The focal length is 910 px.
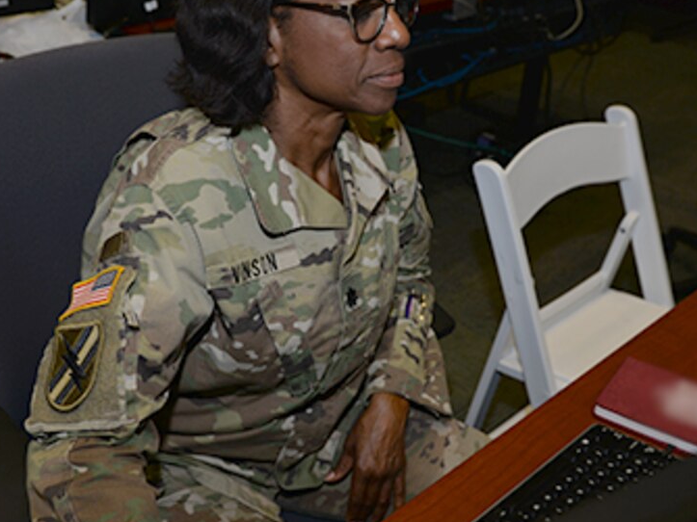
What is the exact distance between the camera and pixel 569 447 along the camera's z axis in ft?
3.24

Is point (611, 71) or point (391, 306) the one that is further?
point (611, 71)

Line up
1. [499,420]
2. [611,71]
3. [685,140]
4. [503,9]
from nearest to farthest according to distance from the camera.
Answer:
[499,420]
[503,9]
[685,140]
[611,71]

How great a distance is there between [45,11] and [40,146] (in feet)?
3.71

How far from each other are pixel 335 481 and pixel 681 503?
39.7 inches

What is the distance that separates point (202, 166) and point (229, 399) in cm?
30

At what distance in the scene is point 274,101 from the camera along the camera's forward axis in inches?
43.5

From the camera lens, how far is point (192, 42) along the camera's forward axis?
1.08 meters

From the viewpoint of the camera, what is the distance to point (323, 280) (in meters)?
1.09

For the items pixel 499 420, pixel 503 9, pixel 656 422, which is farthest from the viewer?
pixel 503 9

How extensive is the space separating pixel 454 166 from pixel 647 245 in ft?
5.49

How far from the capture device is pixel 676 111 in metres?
3.87

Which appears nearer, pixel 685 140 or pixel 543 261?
pixel 543 261

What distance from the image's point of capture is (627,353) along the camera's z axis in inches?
45.7

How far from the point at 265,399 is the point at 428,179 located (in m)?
2.12

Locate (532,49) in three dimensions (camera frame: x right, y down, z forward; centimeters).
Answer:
(54, -62, 263)

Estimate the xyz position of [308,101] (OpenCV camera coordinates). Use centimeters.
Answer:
(-5, -19, 110)

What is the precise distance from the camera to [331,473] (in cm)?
122

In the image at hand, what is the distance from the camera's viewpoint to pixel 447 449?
125 cm

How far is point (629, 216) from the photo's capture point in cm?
159

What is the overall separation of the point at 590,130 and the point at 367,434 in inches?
25.8

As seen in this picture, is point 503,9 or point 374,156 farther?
point 503,9

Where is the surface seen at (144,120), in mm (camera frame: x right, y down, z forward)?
(-255, -176, 1152)
